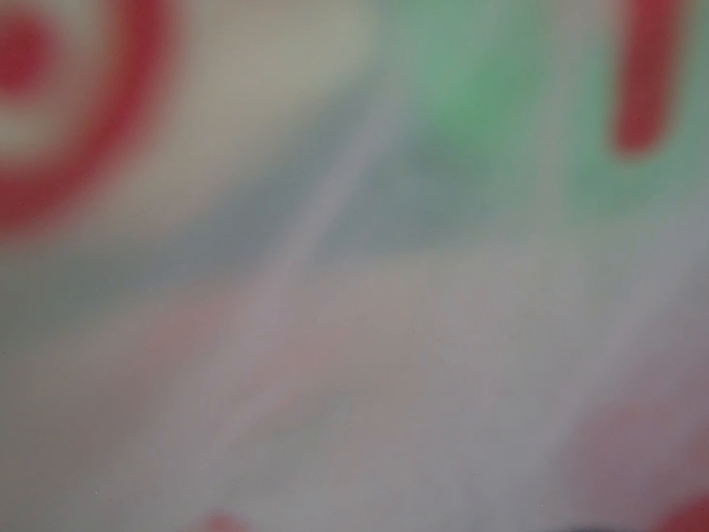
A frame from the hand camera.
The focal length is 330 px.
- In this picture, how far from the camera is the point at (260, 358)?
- 173 mm from the camera.
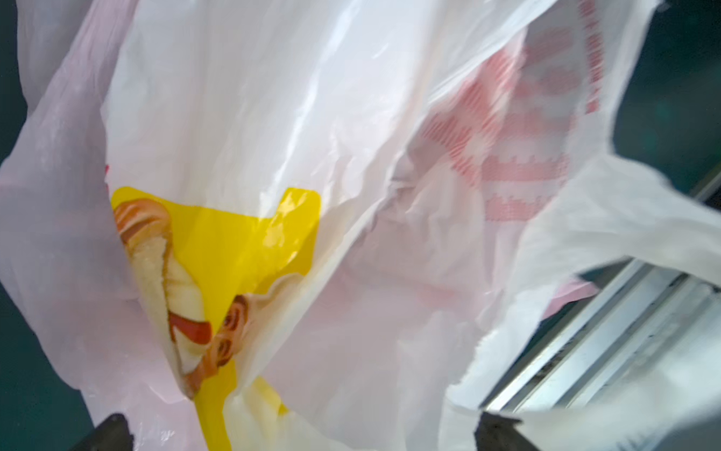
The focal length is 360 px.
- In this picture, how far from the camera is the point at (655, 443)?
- 344 mm from the camera.
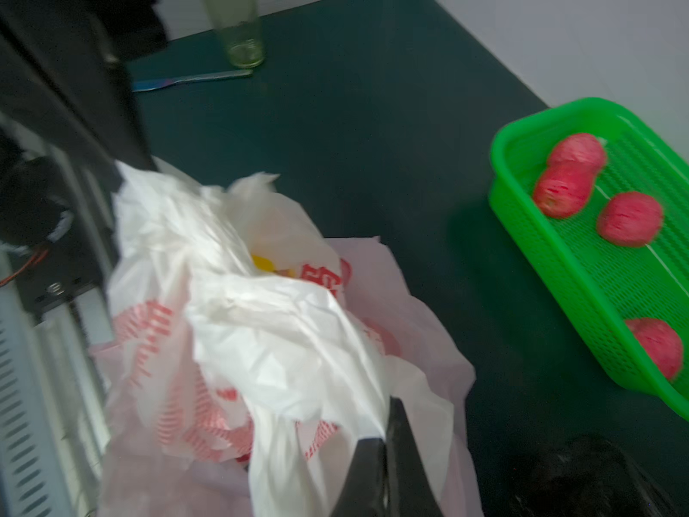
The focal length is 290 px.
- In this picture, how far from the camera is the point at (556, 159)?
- 416 mm from the camera.
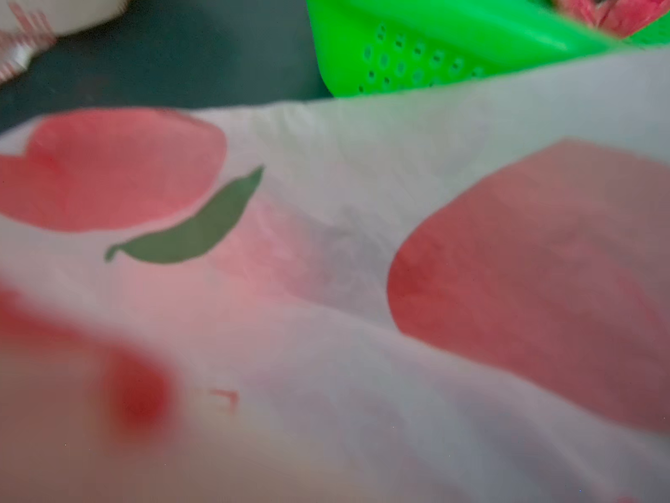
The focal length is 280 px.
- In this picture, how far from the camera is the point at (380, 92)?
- 154 mm from the camera.
